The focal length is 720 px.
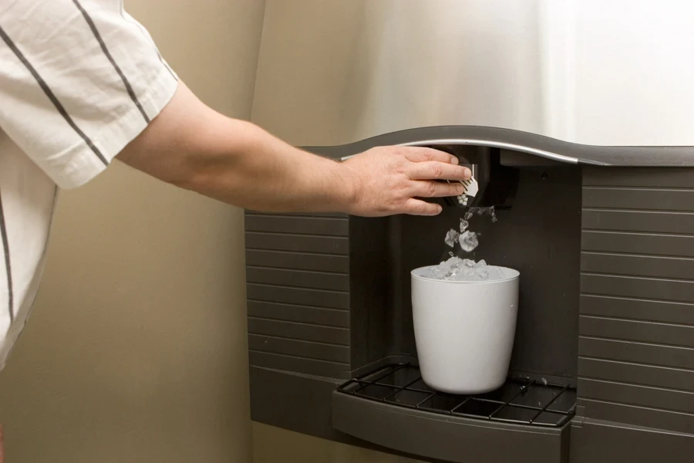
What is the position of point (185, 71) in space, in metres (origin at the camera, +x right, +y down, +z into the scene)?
(-0.24, -0.24, 1.09)

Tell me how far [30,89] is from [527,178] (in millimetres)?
627

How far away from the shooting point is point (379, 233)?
3.38 feet

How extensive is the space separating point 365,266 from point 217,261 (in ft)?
0.97

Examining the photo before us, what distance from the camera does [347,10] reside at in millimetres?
926

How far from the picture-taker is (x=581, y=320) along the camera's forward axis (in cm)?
81

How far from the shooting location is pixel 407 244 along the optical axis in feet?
3.42

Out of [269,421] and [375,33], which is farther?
[269,421]

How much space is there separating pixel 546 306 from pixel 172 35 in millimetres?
653

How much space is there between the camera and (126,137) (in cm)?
55

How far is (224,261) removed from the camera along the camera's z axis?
3.91 ft

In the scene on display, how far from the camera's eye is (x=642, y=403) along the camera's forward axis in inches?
30.8

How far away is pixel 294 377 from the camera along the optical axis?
1.03 meters

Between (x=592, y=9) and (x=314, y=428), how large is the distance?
25.5 inches

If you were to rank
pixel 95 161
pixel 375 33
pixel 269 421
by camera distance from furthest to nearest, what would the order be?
1. pixel 269 421
2. pixel 375 33
3. pixel 95 161

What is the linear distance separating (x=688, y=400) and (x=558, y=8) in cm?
44

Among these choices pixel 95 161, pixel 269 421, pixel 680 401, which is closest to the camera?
pixel 95 161

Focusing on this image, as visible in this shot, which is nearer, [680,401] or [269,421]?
[680,401]

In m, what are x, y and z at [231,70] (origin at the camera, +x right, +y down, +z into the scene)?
(-0.19, -0.26, 1.17)

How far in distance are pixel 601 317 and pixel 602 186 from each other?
0.47 ft

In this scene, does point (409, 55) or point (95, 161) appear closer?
point (95, 161)

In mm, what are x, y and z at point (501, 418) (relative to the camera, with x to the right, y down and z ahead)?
(180, 218, 844)

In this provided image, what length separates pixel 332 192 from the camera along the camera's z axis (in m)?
0.77
